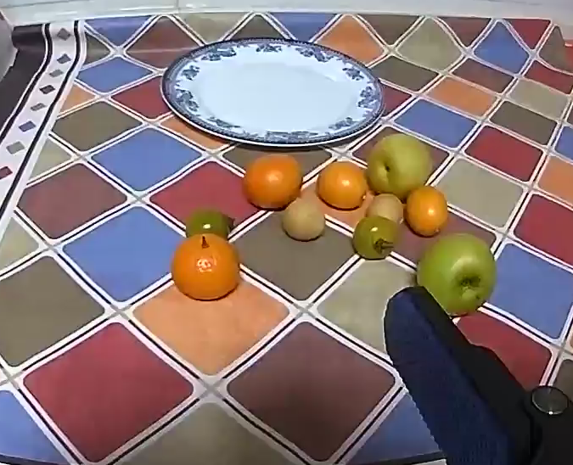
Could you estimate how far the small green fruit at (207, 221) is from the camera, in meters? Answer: The depth is 0.329 meters.
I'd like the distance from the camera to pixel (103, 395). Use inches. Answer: Maybe 10.0 inches.
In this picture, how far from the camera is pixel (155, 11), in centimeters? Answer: Estimated at 55.2 centimeters.
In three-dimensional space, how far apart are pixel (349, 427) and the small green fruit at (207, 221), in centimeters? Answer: Just about 15.5 centimeters.
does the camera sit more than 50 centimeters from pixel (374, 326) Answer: No
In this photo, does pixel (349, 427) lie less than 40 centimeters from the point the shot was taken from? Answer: Yes
